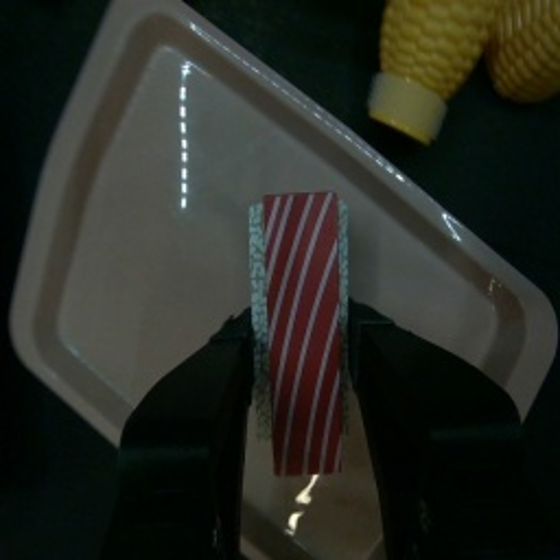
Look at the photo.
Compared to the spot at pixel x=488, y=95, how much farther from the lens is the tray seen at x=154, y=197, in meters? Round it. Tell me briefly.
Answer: The gap is 0.03 meters.
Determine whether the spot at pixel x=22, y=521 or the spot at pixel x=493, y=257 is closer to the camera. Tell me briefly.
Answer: Should be the spot at pixel x=493, y=257.
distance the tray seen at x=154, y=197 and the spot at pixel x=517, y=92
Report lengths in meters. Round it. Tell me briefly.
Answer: Close to 0.16 meters.
